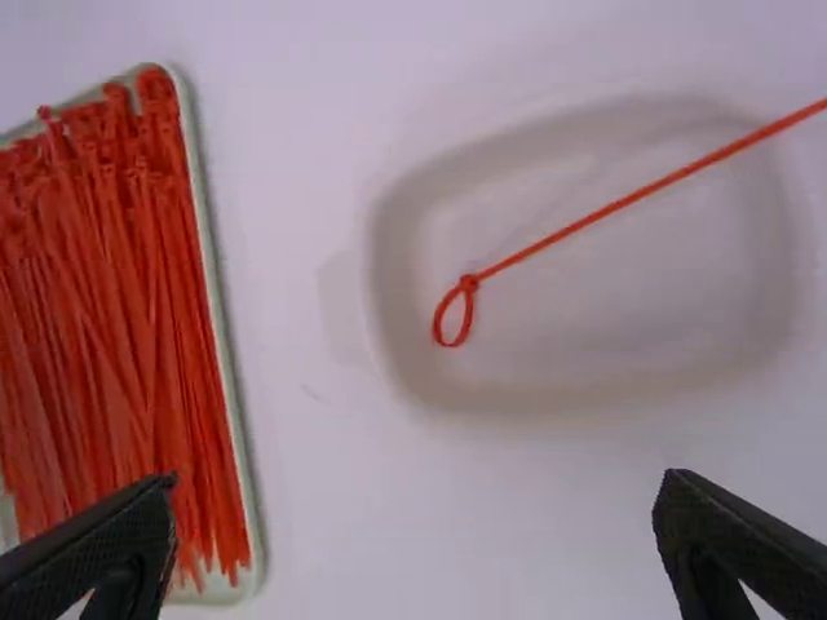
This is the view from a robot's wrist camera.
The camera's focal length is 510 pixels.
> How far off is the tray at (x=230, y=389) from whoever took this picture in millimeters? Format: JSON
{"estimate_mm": 331}
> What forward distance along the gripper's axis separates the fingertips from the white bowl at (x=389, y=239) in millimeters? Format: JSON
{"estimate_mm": 214}
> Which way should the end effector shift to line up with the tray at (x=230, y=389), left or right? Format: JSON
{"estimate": "left"}
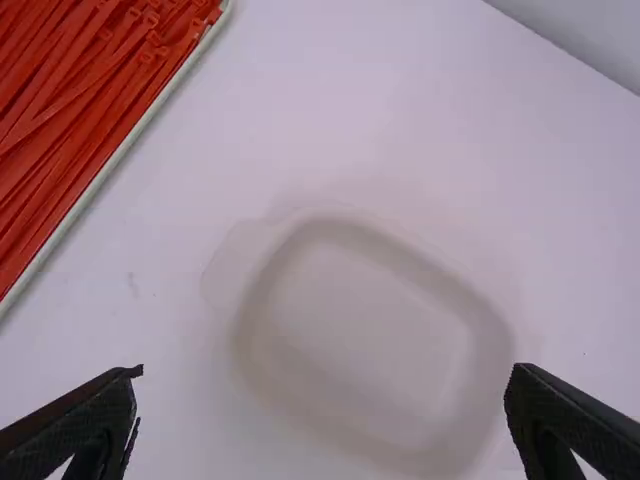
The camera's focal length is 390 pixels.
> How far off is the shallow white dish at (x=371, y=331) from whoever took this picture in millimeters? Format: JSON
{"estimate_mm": 287}
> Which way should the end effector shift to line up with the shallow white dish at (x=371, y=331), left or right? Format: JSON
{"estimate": "right"}
